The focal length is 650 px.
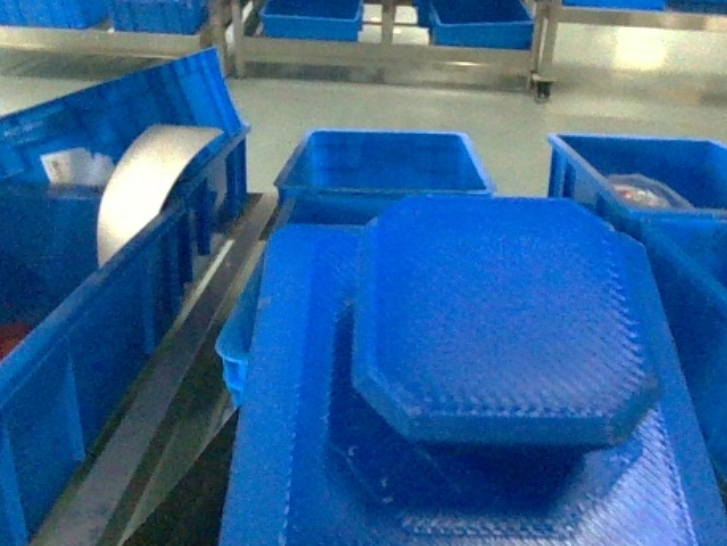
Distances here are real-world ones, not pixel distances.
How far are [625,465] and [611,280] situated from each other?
0.061 feet

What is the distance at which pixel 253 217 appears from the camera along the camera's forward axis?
121.6cm

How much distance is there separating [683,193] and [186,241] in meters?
0.983

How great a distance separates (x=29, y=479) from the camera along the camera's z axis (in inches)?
20.22

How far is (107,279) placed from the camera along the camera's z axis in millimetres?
609

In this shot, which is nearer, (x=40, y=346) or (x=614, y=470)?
(x=614, y=470)

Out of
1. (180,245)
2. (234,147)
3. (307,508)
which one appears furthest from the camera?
(234,147)

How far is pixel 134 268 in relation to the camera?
2.324 ft

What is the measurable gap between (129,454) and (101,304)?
142 mm

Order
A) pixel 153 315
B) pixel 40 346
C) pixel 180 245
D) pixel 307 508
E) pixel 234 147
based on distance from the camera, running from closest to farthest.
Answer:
pixel 307 508 < pixel 40 346 < pixel 153 315 < pixel 180 245 < pixel 234 147

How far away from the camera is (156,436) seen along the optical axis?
0.626 m

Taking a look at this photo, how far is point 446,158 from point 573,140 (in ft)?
0.847

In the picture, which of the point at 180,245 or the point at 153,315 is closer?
the point at 153,315

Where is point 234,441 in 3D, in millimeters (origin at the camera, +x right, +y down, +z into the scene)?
(-13, 17, 67)

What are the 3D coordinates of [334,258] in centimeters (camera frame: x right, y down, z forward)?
(-0.3, -0.2, 7.2)

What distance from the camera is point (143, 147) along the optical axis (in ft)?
2.780

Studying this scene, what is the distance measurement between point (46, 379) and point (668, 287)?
25.67 inches

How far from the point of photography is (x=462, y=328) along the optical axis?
0.061 meters

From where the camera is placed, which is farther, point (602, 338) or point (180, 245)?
point (180, 245)

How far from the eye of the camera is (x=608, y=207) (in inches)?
36.07

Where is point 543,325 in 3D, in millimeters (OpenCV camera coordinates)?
(17, 5, 62)

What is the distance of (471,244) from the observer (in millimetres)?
67

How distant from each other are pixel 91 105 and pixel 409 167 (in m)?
0.627
